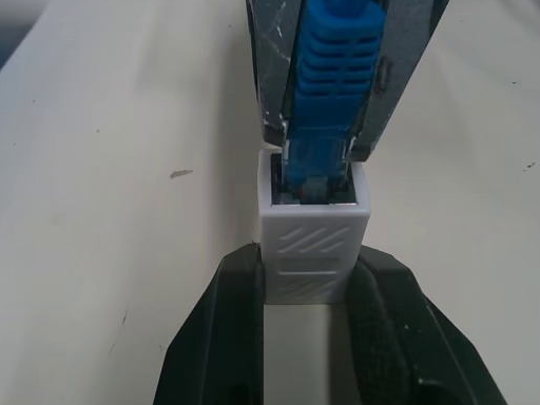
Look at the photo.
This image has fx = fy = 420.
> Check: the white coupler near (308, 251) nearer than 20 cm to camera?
yes
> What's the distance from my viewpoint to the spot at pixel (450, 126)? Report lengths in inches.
5.9 in
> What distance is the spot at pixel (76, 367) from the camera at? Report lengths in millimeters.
94 mm
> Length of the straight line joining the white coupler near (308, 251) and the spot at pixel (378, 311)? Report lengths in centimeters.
1.9 cm
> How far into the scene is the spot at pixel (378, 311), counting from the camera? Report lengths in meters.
0.069 m
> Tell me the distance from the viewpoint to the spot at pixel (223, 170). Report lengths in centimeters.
13.5 cm
